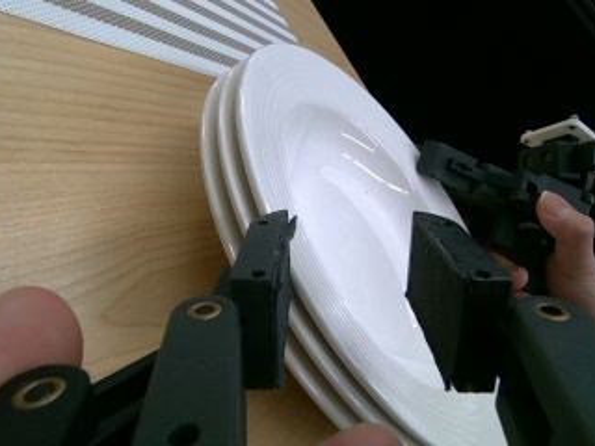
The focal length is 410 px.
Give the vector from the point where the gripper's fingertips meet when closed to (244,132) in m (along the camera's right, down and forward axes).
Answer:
(-0.031, -0.035, 0.009)

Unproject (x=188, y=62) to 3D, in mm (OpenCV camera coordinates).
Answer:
(-61, -91, 231)

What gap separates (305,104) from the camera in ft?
0.68

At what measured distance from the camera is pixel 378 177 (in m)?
0.25

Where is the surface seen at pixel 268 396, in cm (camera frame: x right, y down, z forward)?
(-1.1, 6.5, 15.1)

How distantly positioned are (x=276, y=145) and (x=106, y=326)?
0.09 m

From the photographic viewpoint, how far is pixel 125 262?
0.14m

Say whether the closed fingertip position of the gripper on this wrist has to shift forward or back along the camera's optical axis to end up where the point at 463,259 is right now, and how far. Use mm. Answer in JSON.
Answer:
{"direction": "back", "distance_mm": 36}

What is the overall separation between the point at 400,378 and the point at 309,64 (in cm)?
16.7

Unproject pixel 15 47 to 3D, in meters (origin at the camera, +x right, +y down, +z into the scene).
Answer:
(-0.100, -0.062, 0.147)

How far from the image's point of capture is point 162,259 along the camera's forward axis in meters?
0.15

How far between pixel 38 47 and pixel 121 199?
67 millimetres

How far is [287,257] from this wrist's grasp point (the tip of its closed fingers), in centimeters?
2.4

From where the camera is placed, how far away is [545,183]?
261 mm

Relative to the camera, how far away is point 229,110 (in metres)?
0.14

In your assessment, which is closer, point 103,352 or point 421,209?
point 103,352

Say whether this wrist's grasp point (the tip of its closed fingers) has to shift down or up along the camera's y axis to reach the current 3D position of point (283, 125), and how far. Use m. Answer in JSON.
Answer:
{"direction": "up", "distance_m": 0.051}

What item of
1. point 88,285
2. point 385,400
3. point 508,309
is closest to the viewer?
point 508,309

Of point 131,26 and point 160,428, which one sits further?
point 131,26

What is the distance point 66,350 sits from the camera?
6.8 cm

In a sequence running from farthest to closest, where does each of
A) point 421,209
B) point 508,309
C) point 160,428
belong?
point 421,209
point 508,309
point 160,428

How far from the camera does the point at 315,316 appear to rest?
0.10m

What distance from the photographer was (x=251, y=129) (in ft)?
0.43

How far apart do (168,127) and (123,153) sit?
35 mm

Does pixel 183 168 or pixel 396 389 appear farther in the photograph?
pixel 183 168

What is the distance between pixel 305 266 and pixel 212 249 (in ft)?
0.22

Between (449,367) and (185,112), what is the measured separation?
0.17 metres
